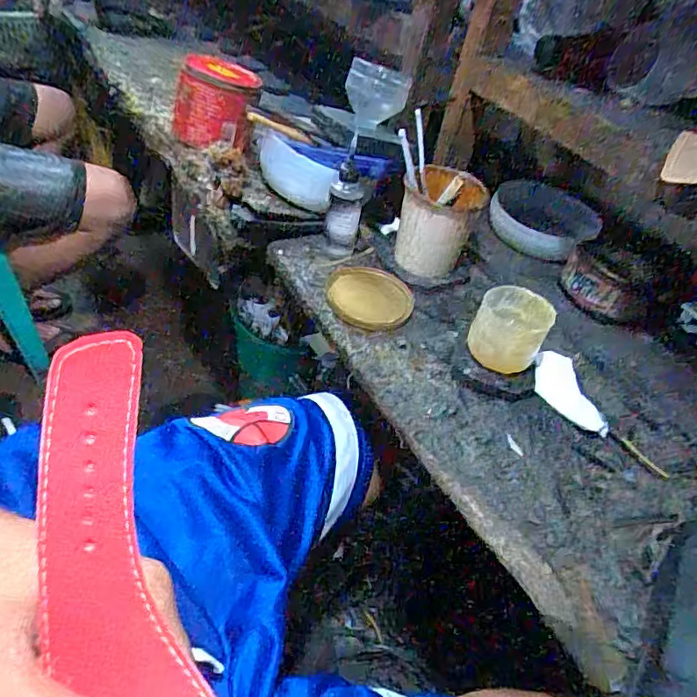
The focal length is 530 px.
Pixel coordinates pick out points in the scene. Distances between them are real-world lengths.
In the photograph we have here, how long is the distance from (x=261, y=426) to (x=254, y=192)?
0.284 m

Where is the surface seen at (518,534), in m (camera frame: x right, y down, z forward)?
(0.135, 0.147, 0.417)

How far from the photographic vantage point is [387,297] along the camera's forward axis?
1.913ft

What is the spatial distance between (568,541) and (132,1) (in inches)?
46.22

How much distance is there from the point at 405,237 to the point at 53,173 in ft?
2.026

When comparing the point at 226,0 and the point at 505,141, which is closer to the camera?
the point at 505,141

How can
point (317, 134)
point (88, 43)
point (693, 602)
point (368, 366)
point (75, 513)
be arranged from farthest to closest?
point (88, 43)
point (317, 134)
point (368, 366)
point (693, 602)
point (75, 513)

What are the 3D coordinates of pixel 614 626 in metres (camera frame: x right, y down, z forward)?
(0.186, 0.195, 0.369)

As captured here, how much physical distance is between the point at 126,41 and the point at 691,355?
1051mm

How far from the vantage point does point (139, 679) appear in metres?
0.169

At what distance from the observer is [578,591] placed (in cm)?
38.8

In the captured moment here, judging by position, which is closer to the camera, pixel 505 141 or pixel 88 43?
pixel 505 141

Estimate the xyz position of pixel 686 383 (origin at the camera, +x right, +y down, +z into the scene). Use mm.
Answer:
(345, 35, 537)

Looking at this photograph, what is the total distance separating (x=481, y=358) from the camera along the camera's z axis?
0.515m

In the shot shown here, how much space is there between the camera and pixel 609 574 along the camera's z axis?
0.396m

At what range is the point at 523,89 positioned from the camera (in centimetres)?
56.1

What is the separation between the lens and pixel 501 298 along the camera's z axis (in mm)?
515

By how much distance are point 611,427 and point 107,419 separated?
46.3cm

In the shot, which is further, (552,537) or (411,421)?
(411,421)

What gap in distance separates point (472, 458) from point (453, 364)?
0.333ft

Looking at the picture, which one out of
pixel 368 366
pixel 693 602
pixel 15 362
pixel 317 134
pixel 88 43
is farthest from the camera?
pixel 15 362

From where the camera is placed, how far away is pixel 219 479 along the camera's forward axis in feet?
1.519

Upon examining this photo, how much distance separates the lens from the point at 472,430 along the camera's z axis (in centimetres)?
47.4
